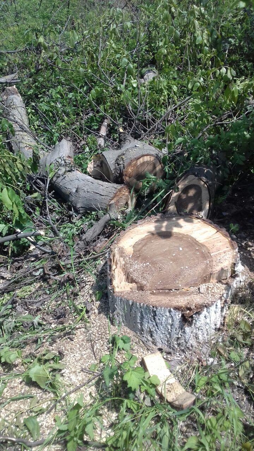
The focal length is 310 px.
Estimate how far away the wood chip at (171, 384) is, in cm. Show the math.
Endpoints: (145, 355), (187, 408)
Real size: about 37.4 cm
Apparent size = sqrt((187 - 145)^2 + (408 - 355)^2) = 68 px
Depth = focal length * real size / apparent size = 310 * 37.4 / 68 = 170.5 cm
